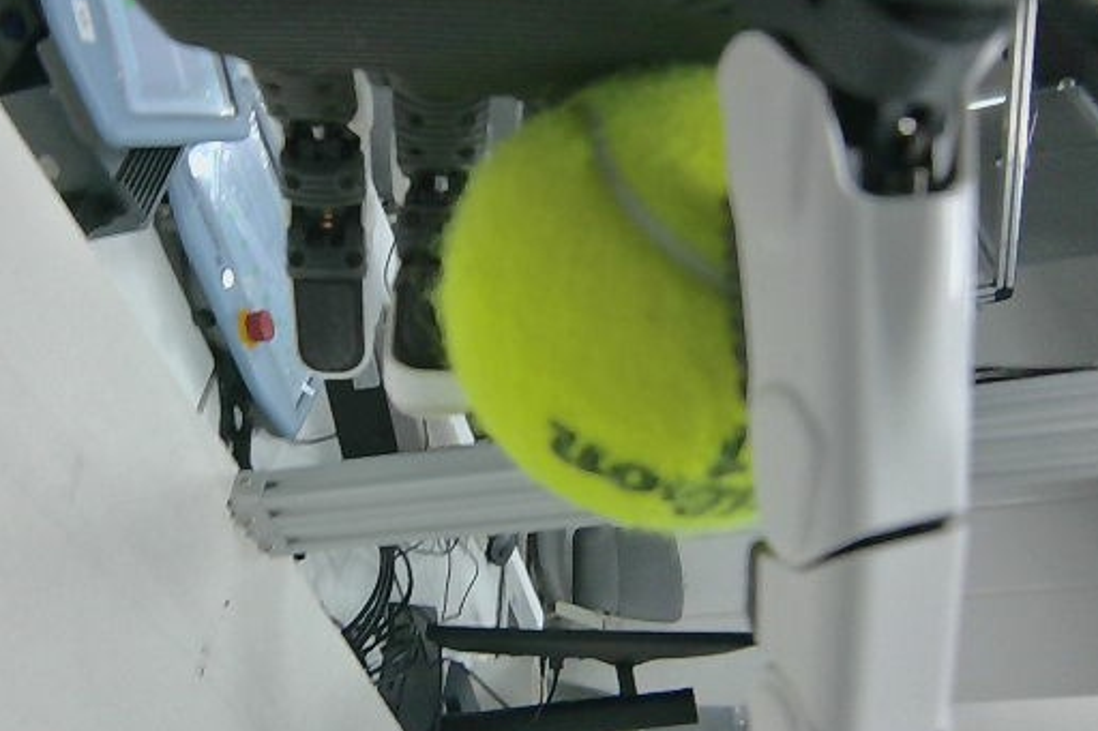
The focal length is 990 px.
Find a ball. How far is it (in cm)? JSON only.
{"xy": [588, 284], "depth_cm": 10.0}
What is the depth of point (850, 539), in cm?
8.1
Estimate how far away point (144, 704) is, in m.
0.521
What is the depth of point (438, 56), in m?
0.097
